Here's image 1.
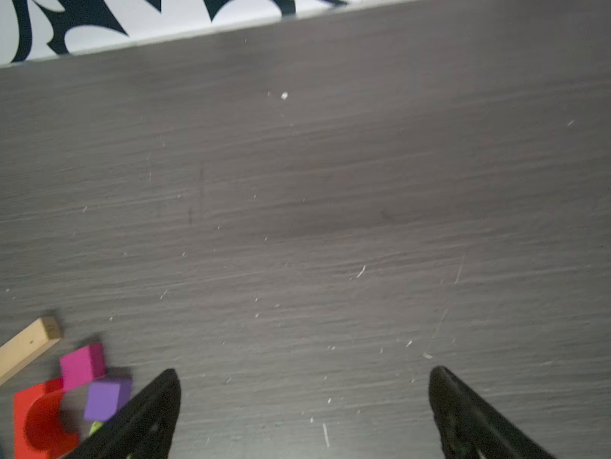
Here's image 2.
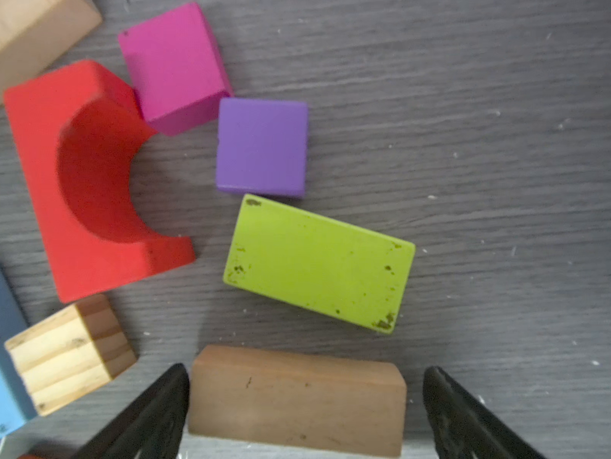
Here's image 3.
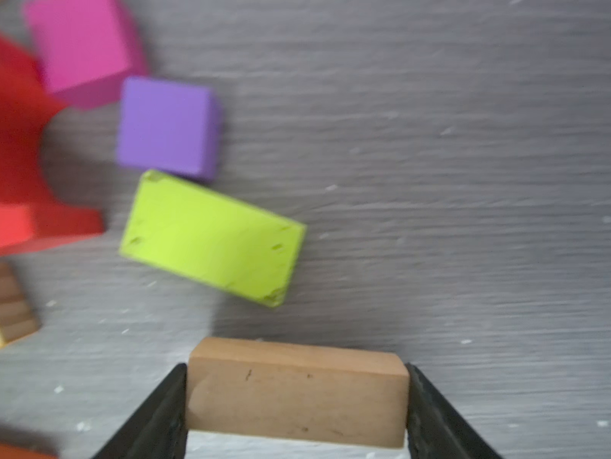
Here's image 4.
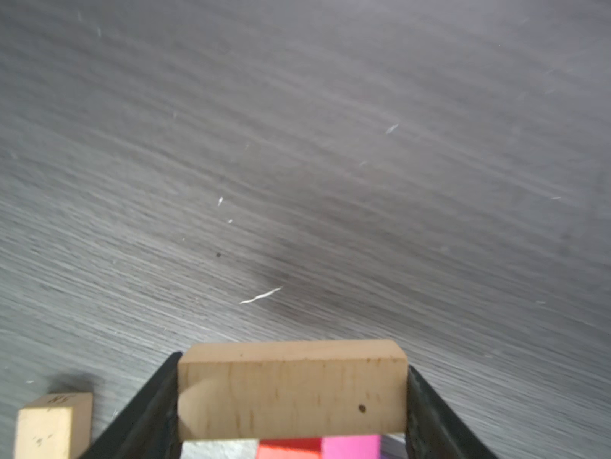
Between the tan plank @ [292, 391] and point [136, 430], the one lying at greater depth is the tan plank @ [292, 391].
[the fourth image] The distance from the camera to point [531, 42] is 6.8 inches.
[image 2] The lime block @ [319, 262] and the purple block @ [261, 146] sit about 1.6 inches from each other.
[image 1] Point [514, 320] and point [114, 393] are 14.4 inches apart.
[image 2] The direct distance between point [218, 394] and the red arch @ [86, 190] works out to 3.0 inches.
